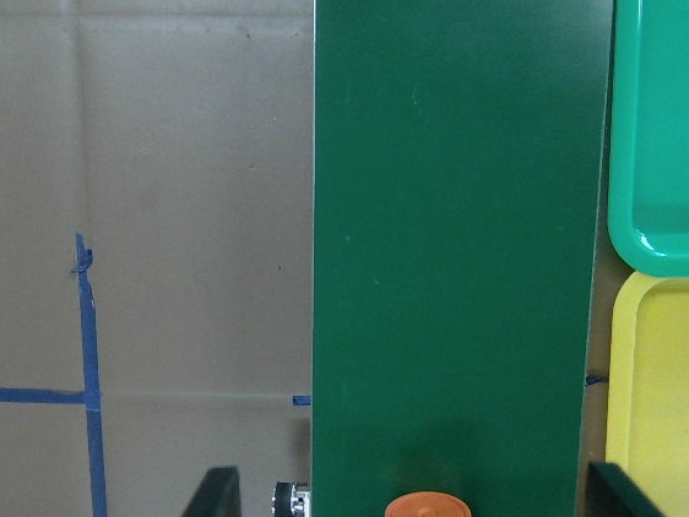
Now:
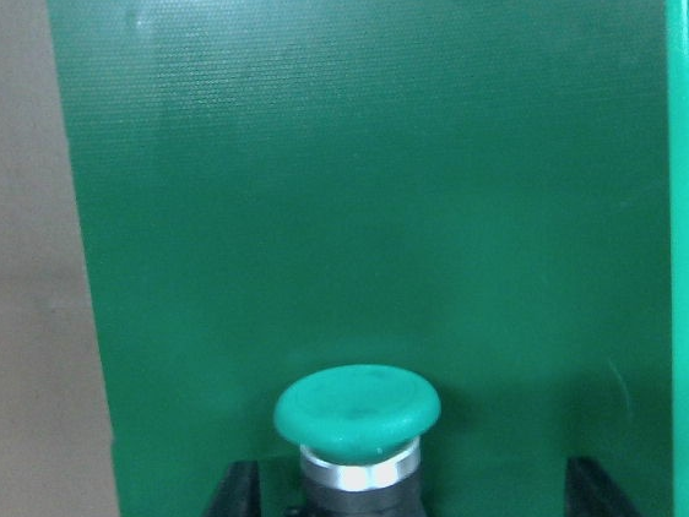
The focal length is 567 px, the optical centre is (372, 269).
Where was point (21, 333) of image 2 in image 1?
[223, 51]
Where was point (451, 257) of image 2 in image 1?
out of view
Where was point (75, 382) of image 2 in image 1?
[252, 86]
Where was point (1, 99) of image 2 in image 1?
out of view
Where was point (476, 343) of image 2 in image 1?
[508, 19]
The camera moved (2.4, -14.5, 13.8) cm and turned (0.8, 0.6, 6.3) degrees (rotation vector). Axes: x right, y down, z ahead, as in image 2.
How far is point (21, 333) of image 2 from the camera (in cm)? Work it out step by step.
Same point in image 1: (223, 51)
Lens distortion: small
Corrected for the turn = (223, 51) rotated by (-0.8, -0.6, -6.3) degrees = (195, 77)
Parallax in y = 77 - 333 = -256 px
Pixels from centre = 77 - 269 = -192 px
Depth = (focal length · move down - pixels from centre · move ahead) / parallax = (567 · (-14.5) - (-192) · 13.8) / (-256) = (-8221.5 - (-2649.6)) / (-256) = -5571.9 / (-256) = 21.8 cm
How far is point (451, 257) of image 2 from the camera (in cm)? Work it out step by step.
Same point in image 1: out of view, so can't triangulate
Depth ≈ 14.1 cm
